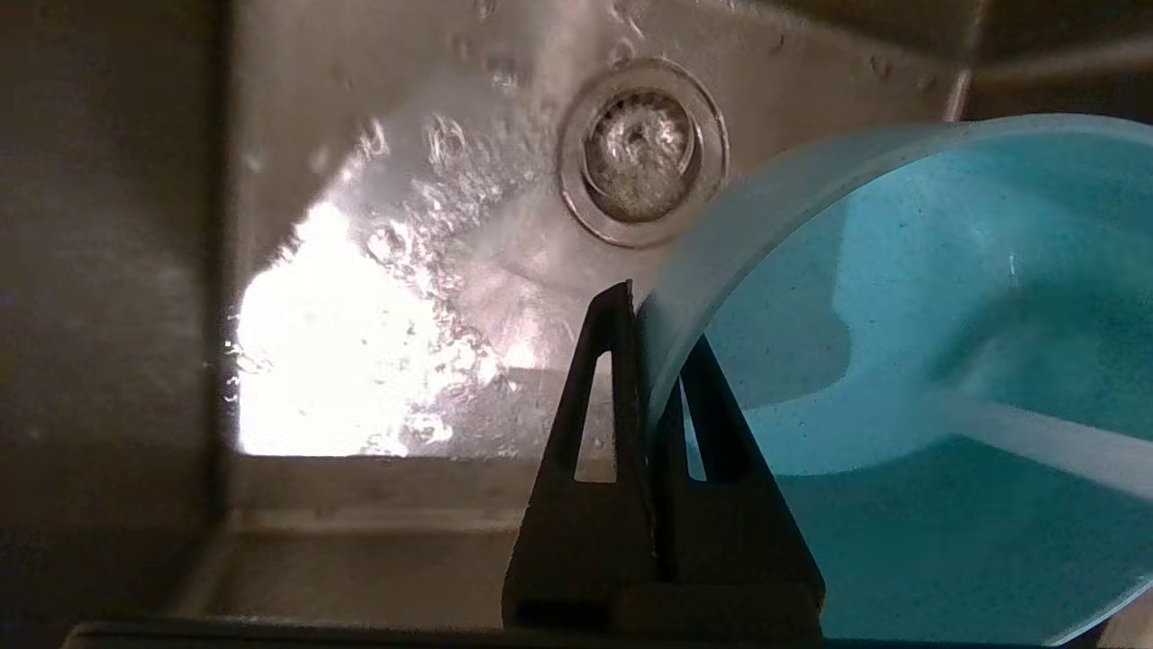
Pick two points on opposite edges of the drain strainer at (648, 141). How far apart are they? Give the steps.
True span: about 12.1 cm
Endpoints: (583, 224), (695, 83)
Span in pixels = sqrt((695 - 583)^2 + (224 - 83)^2) = 180 px
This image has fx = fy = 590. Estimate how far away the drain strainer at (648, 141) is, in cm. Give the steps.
Distance = focal length * true span / span in pixels = 590 * 12.1 / 180 = 39.7 cm
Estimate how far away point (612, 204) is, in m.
0.406
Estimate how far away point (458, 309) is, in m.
0.396
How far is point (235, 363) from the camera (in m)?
0.363
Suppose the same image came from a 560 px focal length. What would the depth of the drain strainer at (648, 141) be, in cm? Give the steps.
Distance = focal length * true span / span in pixels = 560 * 12.1 / 180 = 37.6 cm
